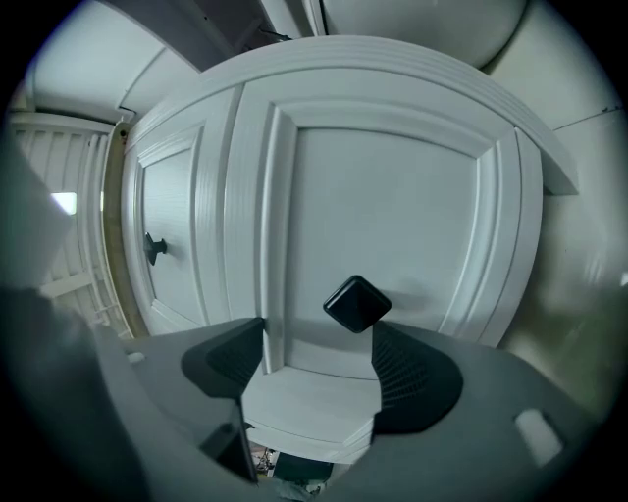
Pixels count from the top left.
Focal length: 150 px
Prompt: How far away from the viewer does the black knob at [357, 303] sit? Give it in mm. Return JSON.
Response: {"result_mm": 78}

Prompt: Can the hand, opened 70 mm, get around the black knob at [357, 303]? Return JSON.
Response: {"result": true}

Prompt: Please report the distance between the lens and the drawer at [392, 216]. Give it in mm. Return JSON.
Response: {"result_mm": 73}

